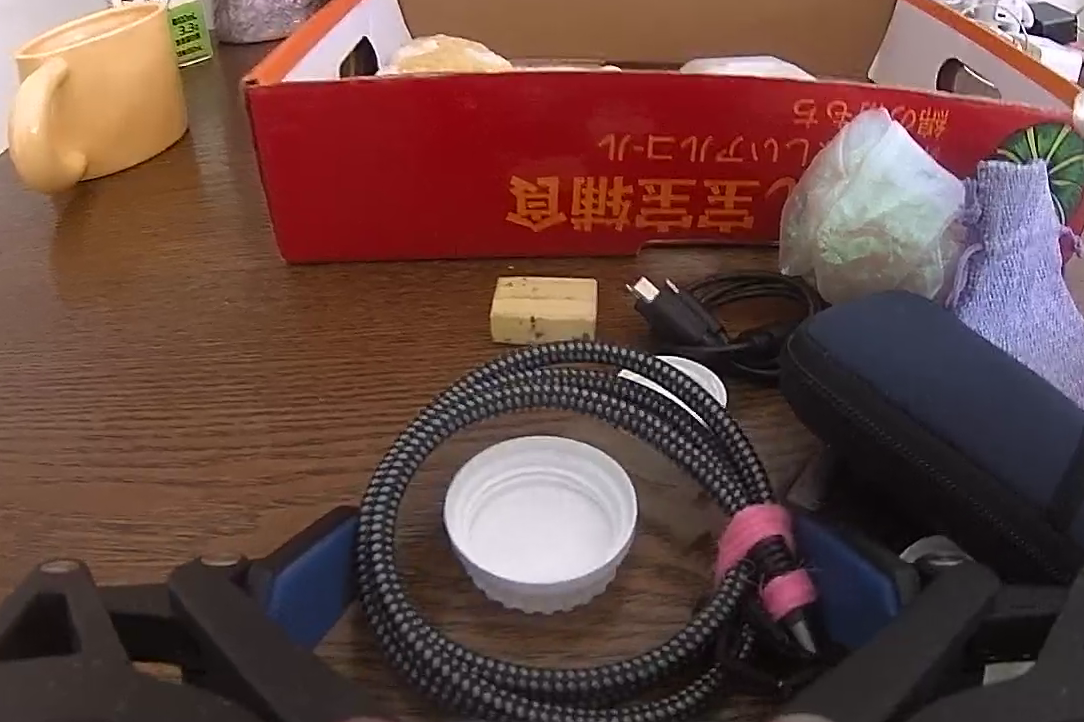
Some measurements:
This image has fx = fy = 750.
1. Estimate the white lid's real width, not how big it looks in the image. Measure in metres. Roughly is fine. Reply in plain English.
The physical width of the white lid comes out to 0.04 metres.
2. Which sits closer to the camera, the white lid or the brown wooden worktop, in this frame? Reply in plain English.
Comparing how far the white lid and the brown wooden worktop are from the camera, the nearer is the white lid.
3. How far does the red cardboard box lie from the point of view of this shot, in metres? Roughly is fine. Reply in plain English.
In this image, the depth of the red cardboard box is roughly 0.24 metres.
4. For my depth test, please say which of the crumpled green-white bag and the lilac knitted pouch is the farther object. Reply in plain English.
Depth comparison of the crumpled green-white bag and the lilac knitted pouch: the farther is the lilac knitted pouch.
